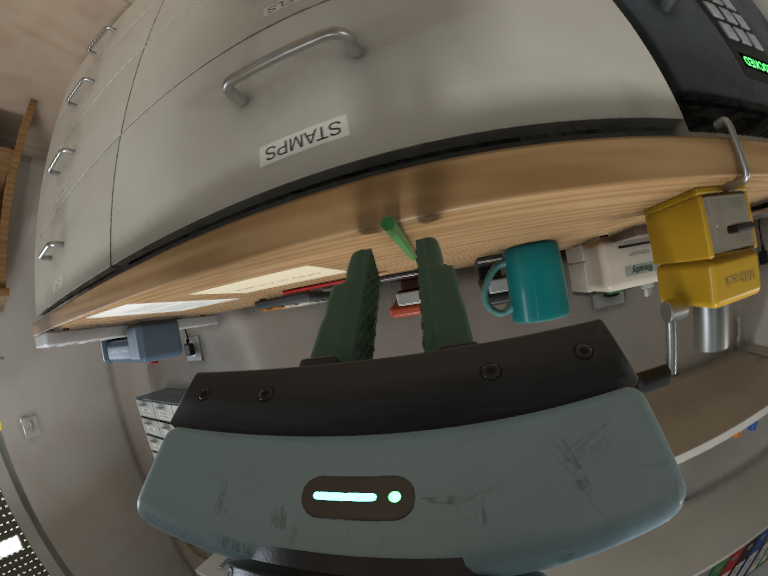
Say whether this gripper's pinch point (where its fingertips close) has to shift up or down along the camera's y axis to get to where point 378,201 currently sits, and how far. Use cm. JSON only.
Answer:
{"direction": "up", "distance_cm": 3.2}

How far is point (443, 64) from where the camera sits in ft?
0.54

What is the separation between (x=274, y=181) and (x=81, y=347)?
5.123ft

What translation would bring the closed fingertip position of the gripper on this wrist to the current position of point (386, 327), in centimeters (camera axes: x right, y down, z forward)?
(-0.1, 10.4, 54.7)

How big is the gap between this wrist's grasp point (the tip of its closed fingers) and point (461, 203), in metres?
0.04

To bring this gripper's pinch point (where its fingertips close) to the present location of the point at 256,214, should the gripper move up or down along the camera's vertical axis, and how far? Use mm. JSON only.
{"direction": "up", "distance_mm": 33}

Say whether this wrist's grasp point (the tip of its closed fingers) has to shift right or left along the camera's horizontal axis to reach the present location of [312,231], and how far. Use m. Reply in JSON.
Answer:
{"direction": "left", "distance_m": 0.047}

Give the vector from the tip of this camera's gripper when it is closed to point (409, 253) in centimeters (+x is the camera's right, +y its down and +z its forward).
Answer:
(1.3, -1.3, 8.0)

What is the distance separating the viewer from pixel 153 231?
9.14 inches

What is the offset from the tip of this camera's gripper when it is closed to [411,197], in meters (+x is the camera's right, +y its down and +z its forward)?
(0.007, -0.033, 0.001)

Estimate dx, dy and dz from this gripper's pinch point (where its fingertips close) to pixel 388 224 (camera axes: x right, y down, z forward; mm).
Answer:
(-5, -16, -13)

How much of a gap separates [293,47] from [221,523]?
0.23 m

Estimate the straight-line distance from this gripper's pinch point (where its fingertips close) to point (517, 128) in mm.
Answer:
110

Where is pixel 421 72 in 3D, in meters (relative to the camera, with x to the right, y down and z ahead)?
(0.025, -0.142, 0.167)

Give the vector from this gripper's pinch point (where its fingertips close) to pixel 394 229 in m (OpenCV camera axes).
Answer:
(-0.002, -0.014, -0.010)

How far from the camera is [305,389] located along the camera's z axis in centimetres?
6.5

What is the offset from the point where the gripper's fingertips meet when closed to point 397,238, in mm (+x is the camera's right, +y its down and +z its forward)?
(1, -13, 11)

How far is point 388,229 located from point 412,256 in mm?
116

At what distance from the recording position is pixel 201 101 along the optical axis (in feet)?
0.72

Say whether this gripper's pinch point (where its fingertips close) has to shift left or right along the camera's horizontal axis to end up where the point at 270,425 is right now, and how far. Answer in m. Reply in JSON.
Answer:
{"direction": "left", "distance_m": 0.031}
